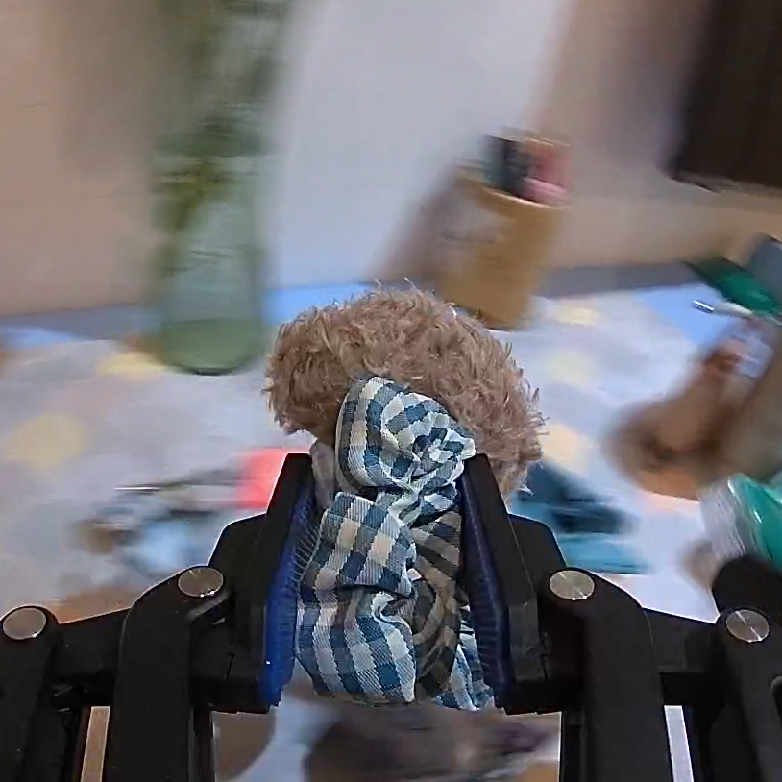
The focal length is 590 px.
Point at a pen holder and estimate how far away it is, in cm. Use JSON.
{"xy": [493, 264], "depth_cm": 46.5}
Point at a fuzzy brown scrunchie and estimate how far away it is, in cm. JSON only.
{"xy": [407, 338], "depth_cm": 10.3}
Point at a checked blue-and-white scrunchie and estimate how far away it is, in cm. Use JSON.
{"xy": [380, 602], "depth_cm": 8.7}
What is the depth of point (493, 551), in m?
0.081
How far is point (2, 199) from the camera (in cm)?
35.6
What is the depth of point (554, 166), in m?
0.470
